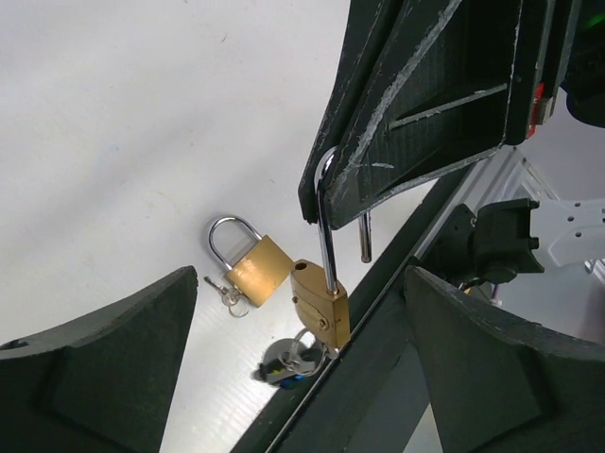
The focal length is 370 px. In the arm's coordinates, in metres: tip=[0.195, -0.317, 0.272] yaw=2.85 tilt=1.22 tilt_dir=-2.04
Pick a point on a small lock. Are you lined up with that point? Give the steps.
Small lock: pixel (322, 310)
Spot straight below the gripper: (300, 275)
Offset right in the image: about 0.007 m
Offset up in the image: about -0.015 m
Image right, in the arm's axes = (cos(yaw), sin(yaw)) = (cos(2.85), sin(2.85)) = (-0.958, 0.287)
Image up, in the arm's axes = (-sin(yaw), cos(yaw)) = (-0.287, -0.958)
Move = offset right * image right + offset up * image up = 0.007 * (-0.958, 0.287) + (-0.015) * (-0.287, -0.958) = (-0.002, 0.016) m
New position = tip + move = (0.195, -0.317) + (-0.002, 0.016) = (0.193, -0.301) m
Length of the move = sqrt((-0.002)^2 + 0.016^2) = 0.016 m
Lined up (within 0.02 m)? 0.016 < 0.02, so yes
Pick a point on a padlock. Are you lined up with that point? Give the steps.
Padlock: pixel (266, 266)
Spot straight below the gripper: (300, 275)
Offset right in the image: about 0.069 m, after correcting for the viewing angle (in raw pixels, the point is left of the landing spot)
Offset up in the image: about 0.055 m
Image right, in the arm's axes = (cos(yaw), sin(yaw)) = (cos(2.85), sin(2.85)) = (-0.958, 0.287)
Image up, in the arm's axes = (-sin(yaw), cos(yaw)) = (-0.287, -0.958)
Move = offset right * image right + offset up * image up = 0.069 * (-0.958, 0.287) + 0.055 * (-0.287, -0.958) = (-0.082, -0.033) m
New position = tip + move = (0.195, -0.317) + (-0.082, -0.033) = (0.113, -0.350) m
Length of the move = sqrt((-0.082)^2 + (-0.033)^2) = 0.088 m
Lined up (within 0.02 m)? 0.088 >= 0.02, so no
